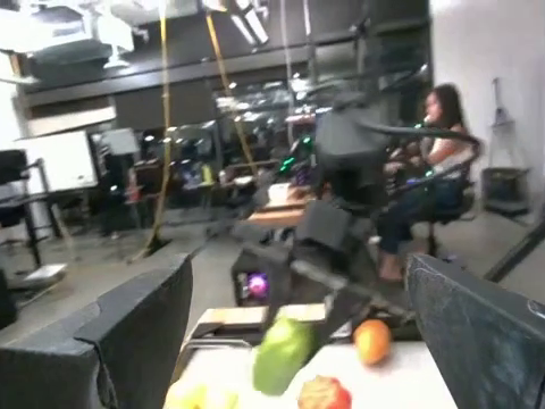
hey which is further back, the surface at <50, 299> or the surface at <349, 147>
Return JSON. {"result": "surface at <50, 299>"}
Could you tell me how far apart the surface at <102, 81> and the surface at <512, 330> really are, in m? Return JSON. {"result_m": 5.79}
Please report the distance between the lens and the surface at <151, 98>. Give it in m. Return JSON. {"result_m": 5.00}
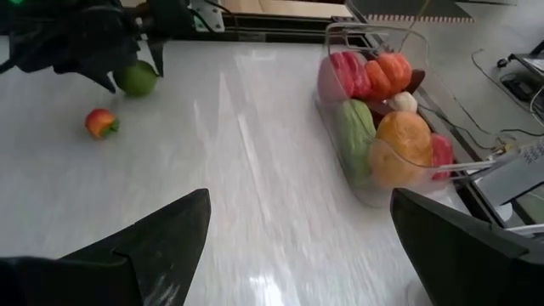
hey which is further back, the surface at <126, 111> or the surface at <484, 132>
Return JSON. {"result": "surface at <484, 132>"}
Could you tell me how far apart the surface at <509, 181> and the surface at <158, 48> really are, in m? Return JSON. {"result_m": 1.71}
Please report the distance between the lens and the surface at <224, 177>. Give it in m. Return JSON. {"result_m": 0.34}
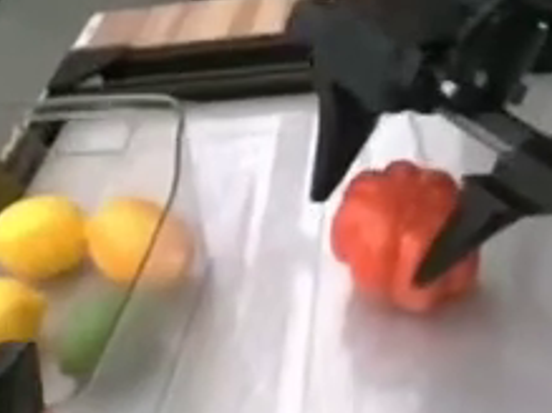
hey which is further back, the surface at <523, 172> or the surface at <235, 391>
Return JSON. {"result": "surface at <235, 391>"}
Could you tell me how far apart the surface at <530, 323> and the surface at <104, 69> really are, in m? Return JSON. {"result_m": 0.44}
Please report the distance between the lens and the surface at <129, 316>. Give it in m. Return JSON. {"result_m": 0.49}
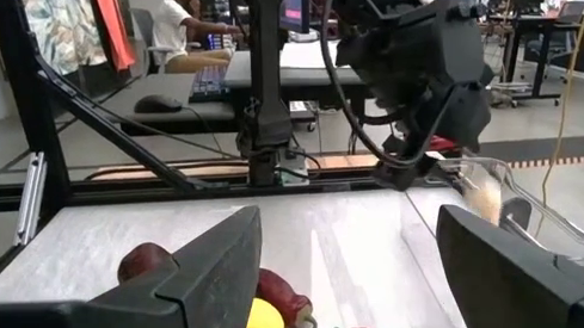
hey which is further back, the surface at <151, 107> or the surface at <54, 134>
Return JSON. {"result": "surface at <151, 107>"}
Could you tell me how far apart the surface at <504, 119> and the surface at <114, 323> really are, in m? Return JSON. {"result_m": 4.78}
Please report the distance between the lens and the surface at <258, 179>. Give it in m. Return JSON. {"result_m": 0.75}
